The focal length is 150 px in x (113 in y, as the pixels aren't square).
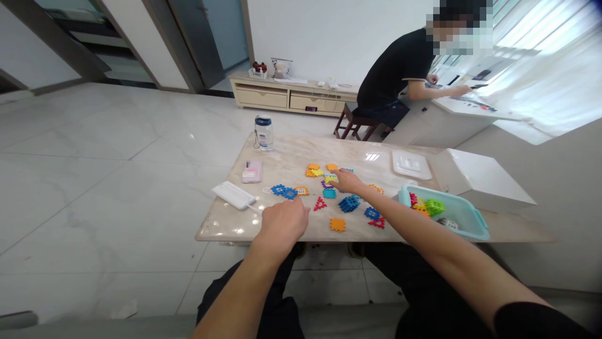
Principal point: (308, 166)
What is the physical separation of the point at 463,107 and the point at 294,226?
1348 mm

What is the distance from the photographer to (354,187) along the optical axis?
454 mm

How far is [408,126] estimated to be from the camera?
3.776 feet

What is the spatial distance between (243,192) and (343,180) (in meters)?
0.36

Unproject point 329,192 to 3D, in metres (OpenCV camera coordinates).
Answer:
(0.086, 0.141, 0.604)

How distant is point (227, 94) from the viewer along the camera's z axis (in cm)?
233.8

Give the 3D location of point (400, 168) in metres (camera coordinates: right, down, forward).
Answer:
(0.483, 0.010, 0.786)

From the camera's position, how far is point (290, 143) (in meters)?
0.82

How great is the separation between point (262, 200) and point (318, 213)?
20.9 cm

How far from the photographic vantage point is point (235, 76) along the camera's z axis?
1.50 metres

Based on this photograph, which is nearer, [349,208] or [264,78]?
[349,208]

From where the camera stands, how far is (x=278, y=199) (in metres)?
0.55

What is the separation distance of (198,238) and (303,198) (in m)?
0.35

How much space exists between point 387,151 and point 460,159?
1.049 ft

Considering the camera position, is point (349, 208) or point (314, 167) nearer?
point (349, 208)

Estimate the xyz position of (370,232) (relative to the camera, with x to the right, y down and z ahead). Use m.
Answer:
(0.210, 0.298, 0.507)

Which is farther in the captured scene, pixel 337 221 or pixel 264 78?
pixel 264 78

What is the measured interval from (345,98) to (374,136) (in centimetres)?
71.6

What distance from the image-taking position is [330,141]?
0.89 metres

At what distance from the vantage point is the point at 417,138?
1.06m

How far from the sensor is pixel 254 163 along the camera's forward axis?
65.9cm
